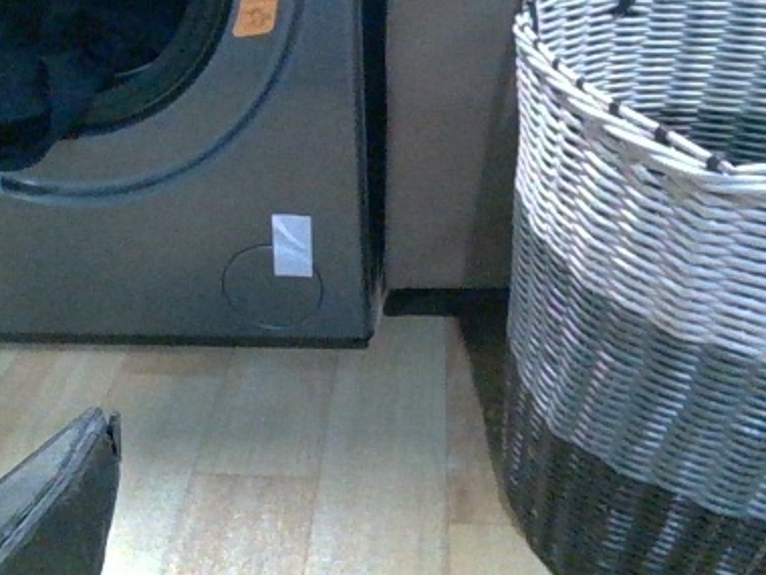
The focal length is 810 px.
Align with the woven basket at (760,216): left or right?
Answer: right
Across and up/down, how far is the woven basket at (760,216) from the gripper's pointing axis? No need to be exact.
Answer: right 20 centimeters / down 13 centimeters
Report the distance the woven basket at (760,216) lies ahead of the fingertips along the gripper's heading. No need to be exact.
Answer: 30 centimeters
